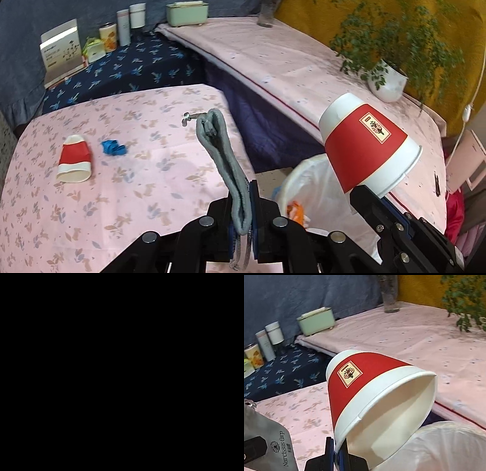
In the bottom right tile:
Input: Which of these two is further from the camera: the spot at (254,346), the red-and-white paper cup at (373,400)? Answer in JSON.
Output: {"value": "spot at (254,346)"}
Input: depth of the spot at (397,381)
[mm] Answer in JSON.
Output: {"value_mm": 100}
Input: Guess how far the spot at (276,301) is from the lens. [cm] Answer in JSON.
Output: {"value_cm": 92.2}
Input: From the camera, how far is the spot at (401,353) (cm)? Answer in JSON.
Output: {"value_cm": 53.9}
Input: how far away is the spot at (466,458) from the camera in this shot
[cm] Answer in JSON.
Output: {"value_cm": 29.7}
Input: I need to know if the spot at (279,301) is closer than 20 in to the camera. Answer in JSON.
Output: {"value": false}
